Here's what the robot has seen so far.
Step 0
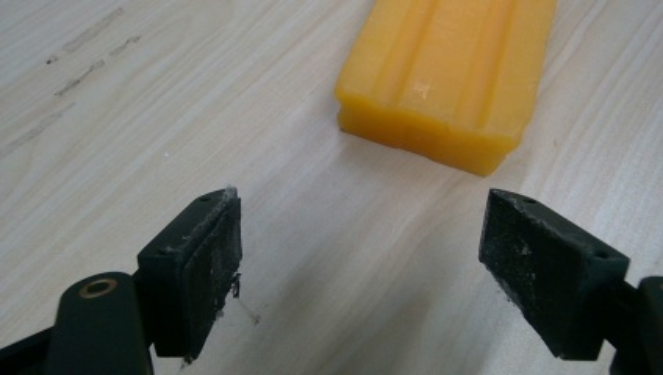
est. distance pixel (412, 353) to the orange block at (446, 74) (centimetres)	10.2
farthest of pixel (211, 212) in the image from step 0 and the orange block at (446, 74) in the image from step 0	orange block at (446, 74) in the image from step 0
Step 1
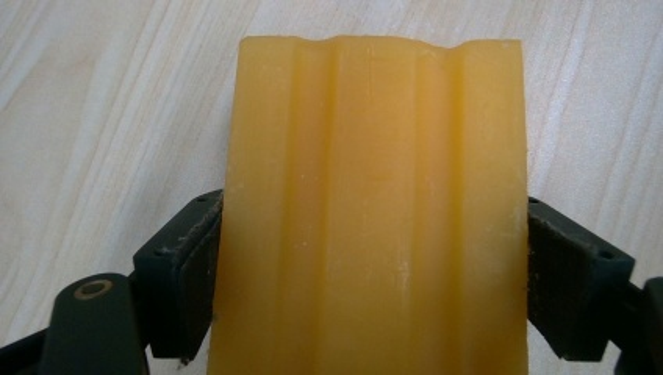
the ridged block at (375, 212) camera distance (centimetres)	7.0
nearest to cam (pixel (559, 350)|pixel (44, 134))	pixel (559, 350)
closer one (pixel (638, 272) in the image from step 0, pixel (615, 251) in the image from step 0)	pixel (615, 251) in the image from step 0
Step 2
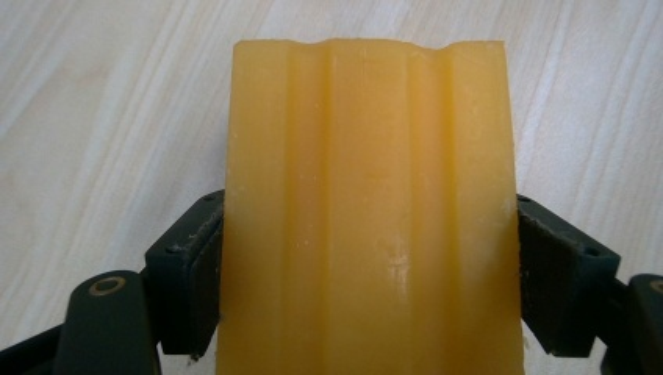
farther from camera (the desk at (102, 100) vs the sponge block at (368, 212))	desk
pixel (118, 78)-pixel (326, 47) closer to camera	pixel (326, 47)
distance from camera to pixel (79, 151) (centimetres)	12.6
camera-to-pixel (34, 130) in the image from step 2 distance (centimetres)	12.9
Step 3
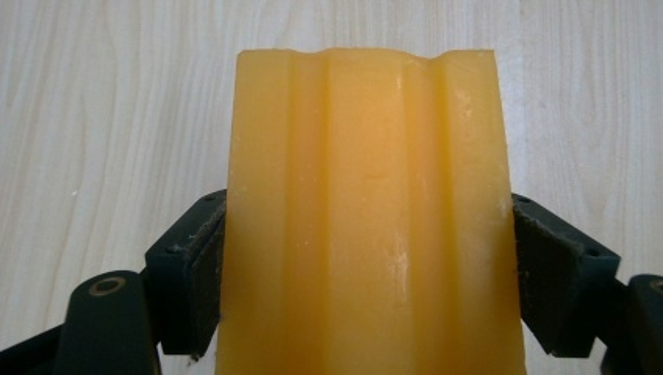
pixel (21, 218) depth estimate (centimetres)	20.1
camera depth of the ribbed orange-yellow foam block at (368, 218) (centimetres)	7.6
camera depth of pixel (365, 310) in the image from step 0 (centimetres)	12.6
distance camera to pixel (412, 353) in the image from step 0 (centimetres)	12.0
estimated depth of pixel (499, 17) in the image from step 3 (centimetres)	20.4
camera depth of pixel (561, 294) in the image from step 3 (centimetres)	6.8
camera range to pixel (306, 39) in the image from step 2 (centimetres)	12.8
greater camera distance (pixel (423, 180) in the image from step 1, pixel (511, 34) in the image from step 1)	pixel (511, 34) in the image from step 1
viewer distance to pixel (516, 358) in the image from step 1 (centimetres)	6.8
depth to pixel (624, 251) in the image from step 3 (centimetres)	17.9
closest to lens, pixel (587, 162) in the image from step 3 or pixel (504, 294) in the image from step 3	pixel (504, 294) in the image from step 3
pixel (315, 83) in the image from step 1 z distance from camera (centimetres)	7.5
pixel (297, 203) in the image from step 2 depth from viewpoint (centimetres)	7.4
